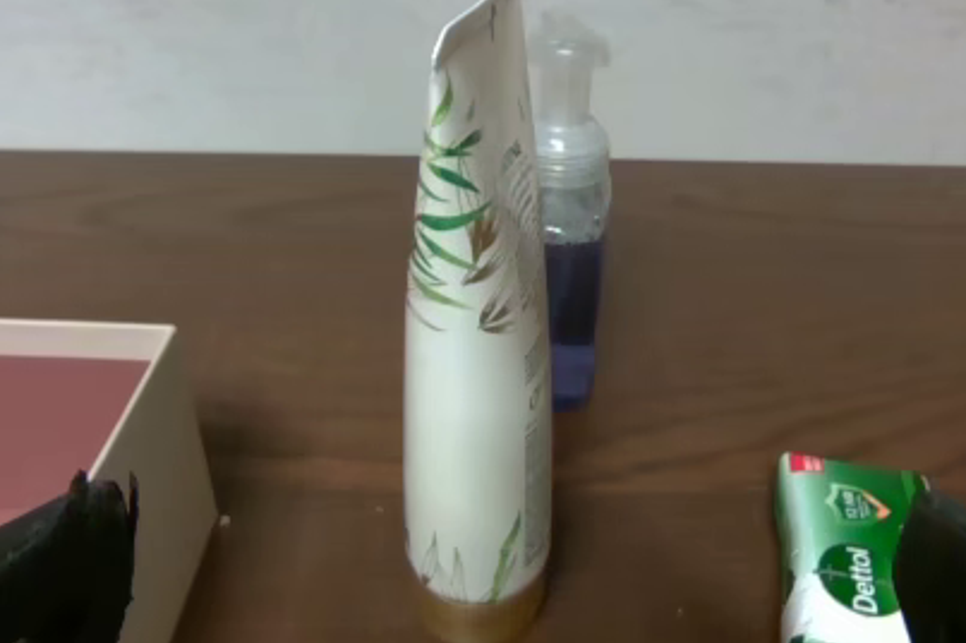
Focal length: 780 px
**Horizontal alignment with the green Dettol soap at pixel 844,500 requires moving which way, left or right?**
right

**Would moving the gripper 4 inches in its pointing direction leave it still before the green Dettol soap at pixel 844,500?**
yes

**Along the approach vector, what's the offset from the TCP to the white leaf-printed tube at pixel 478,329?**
0.104 meters

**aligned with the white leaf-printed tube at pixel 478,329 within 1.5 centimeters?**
no

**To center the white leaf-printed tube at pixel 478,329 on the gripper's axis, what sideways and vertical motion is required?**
left: 0.009 meters / down: 0.028 meters

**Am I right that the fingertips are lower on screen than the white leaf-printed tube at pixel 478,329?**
yes

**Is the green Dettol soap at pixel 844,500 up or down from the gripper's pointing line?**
down

